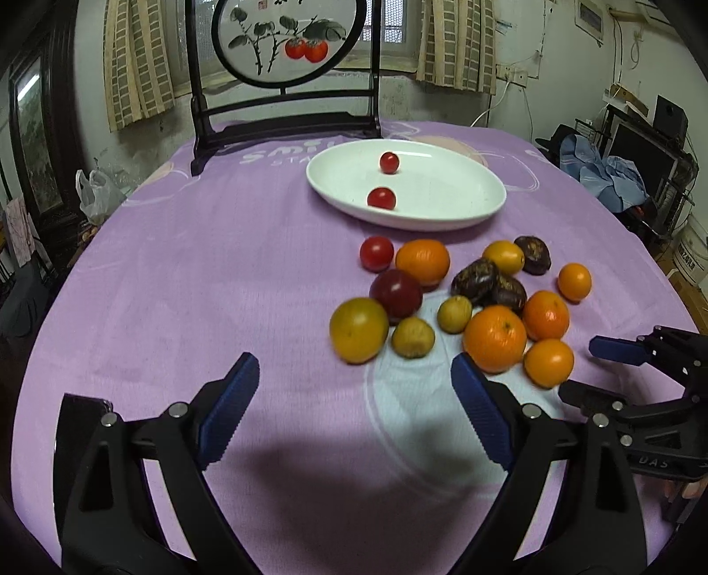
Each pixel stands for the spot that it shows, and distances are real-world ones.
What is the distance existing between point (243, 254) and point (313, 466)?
0.196 m

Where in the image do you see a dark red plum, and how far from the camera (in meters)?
(395, 295), 0.181 meters

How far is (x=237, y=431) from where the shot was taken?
13.7 cm

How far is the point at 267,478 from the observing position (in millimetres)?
118

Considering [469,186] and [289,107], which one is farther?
[289,107]

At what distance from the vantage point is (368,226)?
0.281m

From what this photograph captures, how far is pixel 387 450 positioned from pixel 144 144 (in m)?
1.428

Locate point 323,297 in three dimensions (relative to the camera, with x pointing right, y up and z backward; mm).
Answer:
(-24, -13, -216)

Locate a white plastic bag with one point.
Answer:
(95, 195)

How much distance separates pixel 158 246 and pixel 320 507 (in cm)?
30.1

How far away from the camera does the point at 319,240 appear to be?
0.265 meters

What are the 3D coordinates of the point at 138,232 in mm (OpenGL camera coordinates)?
(-279, 62, -269)

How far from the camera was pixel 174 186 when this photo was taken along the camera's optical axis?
1.180 ft

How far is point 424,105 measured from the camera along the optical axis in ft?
3.187

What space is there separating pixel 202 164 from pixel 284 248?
33.7 centimetres

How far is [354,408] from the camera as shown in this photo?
153mm

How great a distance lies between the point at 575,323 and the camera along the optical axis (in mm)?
191

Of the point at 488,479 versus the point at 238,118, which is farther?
the point at 238,118

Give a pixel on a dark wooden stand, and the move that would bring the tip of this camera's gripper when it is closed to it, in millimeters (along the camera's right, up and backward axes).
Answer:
[283, 120], offset (-134, 344, -315)

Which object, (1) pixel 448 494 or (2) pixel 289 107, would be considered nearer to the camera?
(1) pixel 448 494

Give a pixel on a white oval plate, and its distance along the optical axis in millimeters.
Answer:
(465, 195), 333 millimeters
